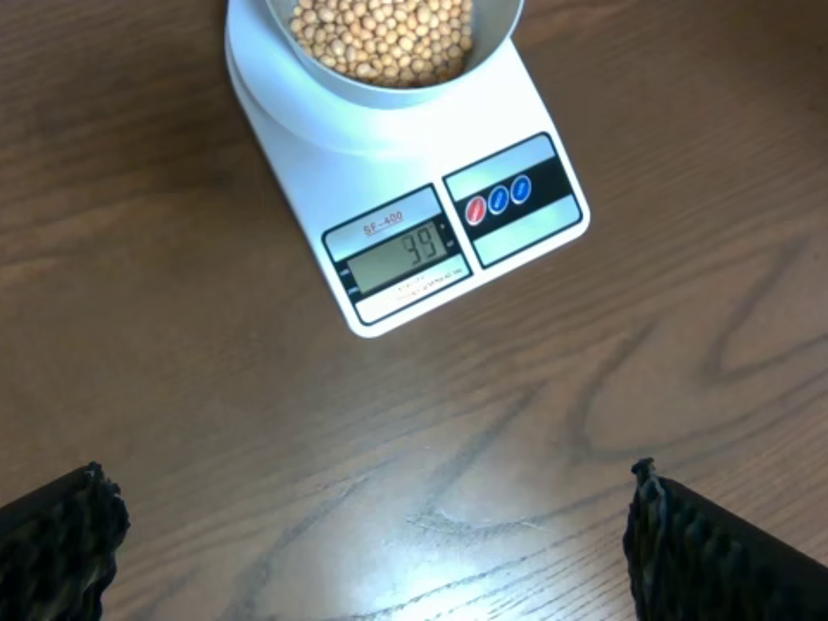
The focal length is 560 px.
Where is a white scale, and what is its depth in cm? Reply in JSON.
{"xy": [316, 173], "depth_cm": 29.4}
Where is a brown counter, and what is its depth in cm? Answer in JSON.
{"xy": [83, 311], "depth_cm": 30.0}
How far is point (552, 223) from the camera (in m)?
0.316
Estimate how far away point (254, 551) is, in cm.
30.1
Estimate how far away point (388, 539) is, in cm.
30.9
